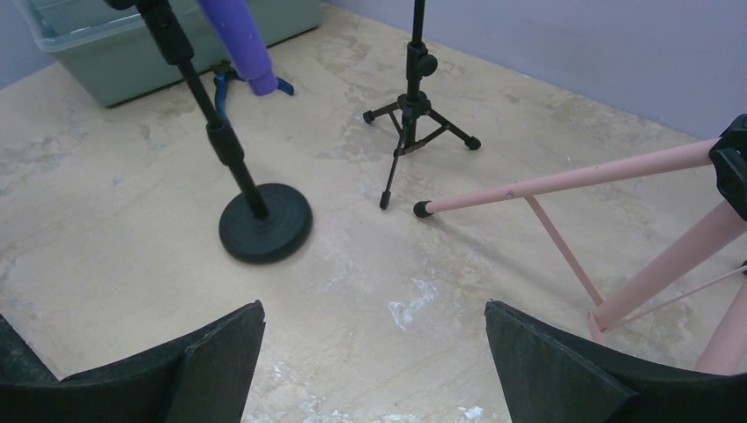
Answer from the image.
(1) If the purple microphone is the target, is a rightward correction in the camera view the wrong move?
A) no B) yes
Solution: B)
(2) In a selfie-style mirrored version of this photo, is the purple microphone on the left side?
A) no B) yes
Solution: A)
